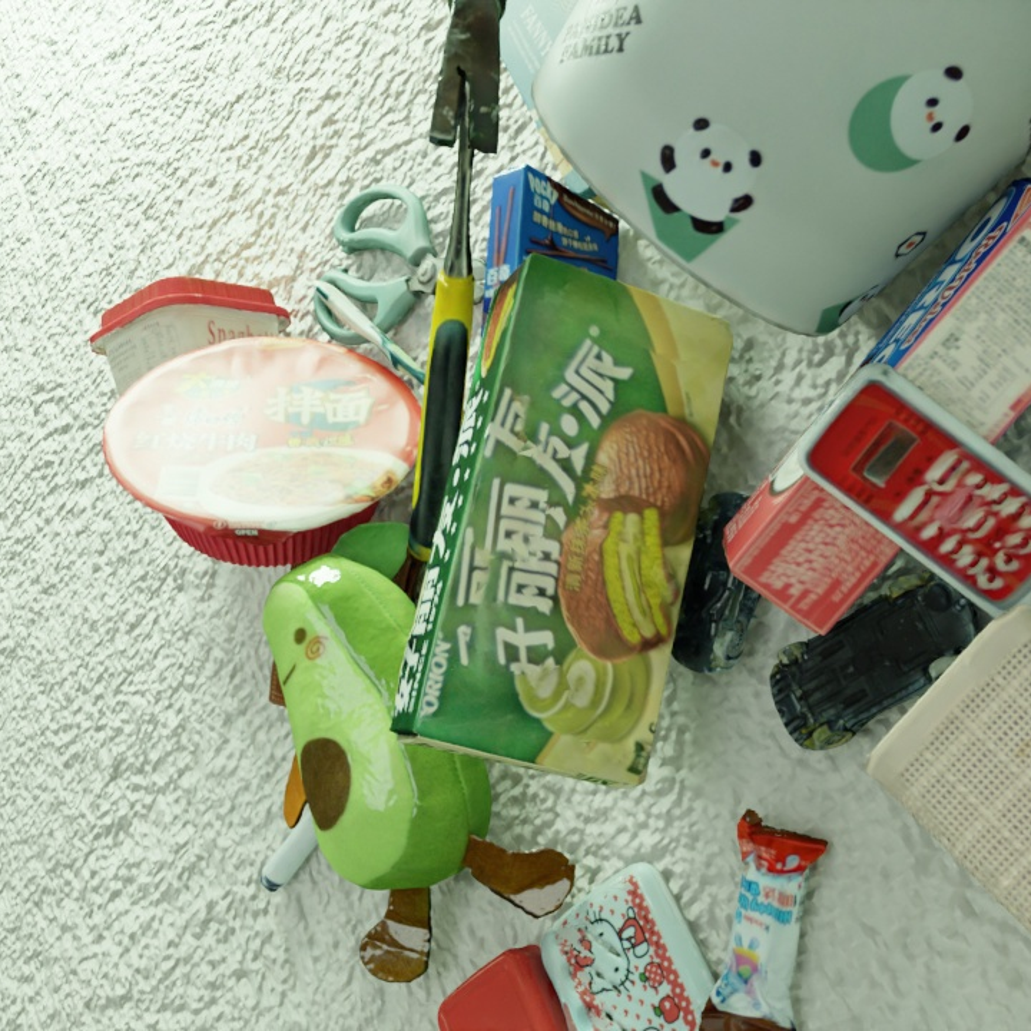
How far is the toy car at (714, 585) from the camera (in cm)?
64.7
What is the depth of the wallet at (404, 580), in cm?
82.8
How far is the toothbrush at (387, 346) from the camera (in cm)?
84.3
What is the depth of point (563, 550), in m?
0.609
